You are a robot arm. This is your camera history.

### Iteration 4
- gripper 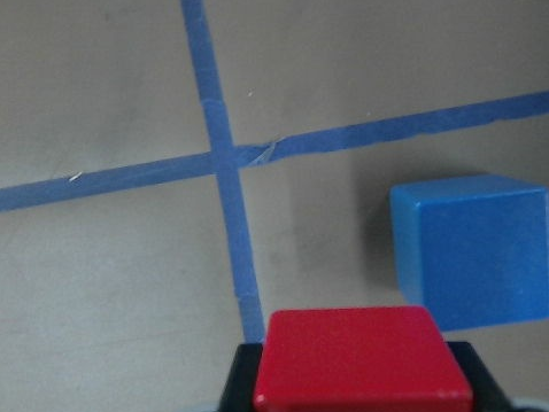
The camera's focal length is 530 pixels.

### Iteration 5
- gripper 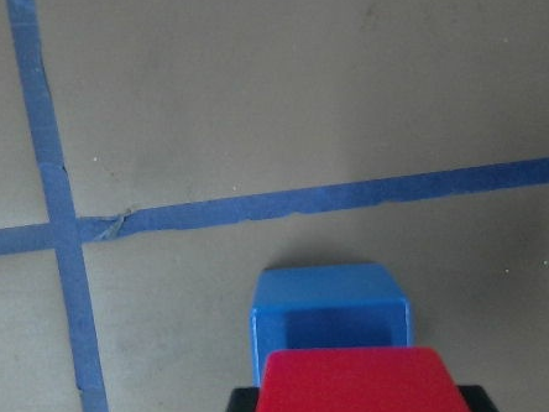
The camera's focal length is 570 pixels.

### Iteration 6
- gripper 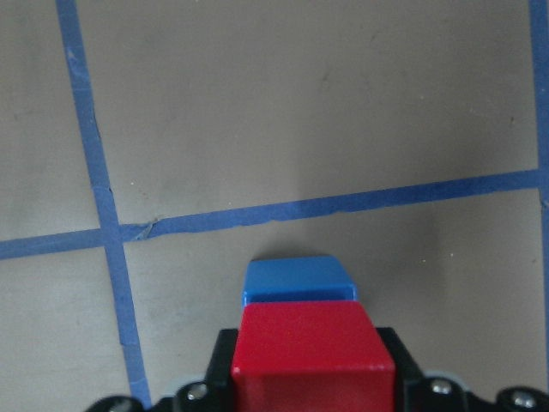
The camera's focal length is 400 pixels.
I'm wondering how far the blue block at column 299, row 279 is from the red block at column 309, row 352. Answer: Roughly 6.1 cm.
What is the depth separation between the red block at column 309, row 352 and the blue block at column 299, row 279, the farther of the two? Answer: Roughly 6.0 cm.
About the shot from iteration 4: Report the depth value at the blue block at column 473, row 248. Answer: Roughly 18.8 cm.
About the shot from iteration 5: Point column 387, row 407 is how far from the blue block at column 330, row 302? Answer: Roughly 5.3 cm.
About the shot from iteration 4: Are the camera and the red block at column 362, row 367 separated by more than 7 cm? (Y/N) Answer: Y.
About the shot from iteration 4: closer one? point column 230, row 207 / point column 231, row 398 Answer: Point column 231, row 398.
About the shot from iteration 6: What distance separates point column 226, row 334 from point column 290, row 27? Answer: Roughly 15.2 cm.
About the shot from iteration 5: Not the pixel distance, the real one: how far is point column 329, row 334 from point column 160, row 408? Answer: Roughly 9.3 cm.
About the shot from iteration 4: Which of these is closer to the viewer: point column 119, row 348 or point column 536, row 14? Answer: Point column 536, row 14.
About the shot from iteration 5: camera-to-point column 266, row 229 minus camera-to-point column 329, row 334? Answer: Roughly 4.5 cm.
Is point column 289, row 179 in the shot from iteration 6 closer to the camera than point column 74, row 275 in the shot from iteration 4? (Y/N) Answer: Y.
